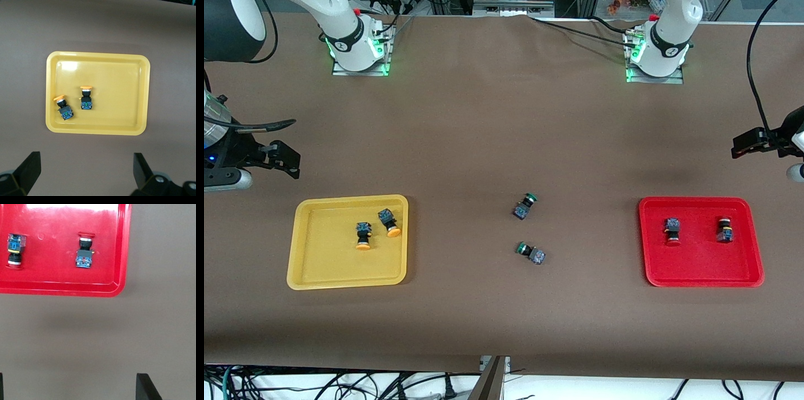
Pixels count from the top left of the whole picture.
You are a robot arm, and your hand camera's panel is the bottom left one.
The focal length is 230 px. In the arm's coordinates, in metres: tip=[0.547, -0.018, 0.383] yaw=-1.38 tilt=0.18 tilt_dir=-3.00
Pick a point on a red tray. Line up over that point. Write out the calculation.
Red tray: at (53, 221)
Where the gripper would land: (81, 275)
Error right in the picture ≈ -0.059 m
Error up in the picture ≈ 0.125 m
Picture right, in the arm's axes = (cos(yaw), sin(yaw)) = (cos(-1.38), sin(-1.38)) = (0.190, -0.982)
Picture up, in the arm's axes = (-sin(yaw), cos(yaw)) = (0.982, 0.190)
Move = error right × picture right + error up × picture up = -0.059 × (0.190, -0.982) + 0.125 × (0.982, 0.190) = (0.112, 0.082) m
Target = tip + move = (0.547, -0.018) + (0.112, 0.082) = (0.659, 0.064) m
Distance to move = √(0.112² + 0.082²) = 0.139 m
Already lined up (within 0.02 m)? 0.139 ≥ 0.02, so no
